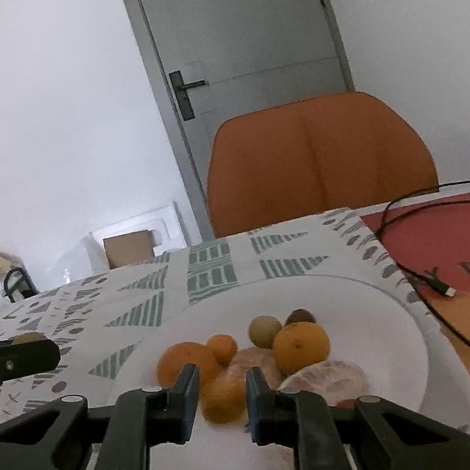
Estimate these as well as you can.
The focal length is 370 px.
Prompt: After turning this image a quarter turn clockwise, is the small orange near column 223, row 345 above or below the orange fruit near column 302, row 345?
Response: above

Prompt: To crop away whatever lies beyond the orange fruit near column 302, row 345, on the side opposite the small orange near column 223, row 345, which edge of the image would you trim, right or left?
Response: right

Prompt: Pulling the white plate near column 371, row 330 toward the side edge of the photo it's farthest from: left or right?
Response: left

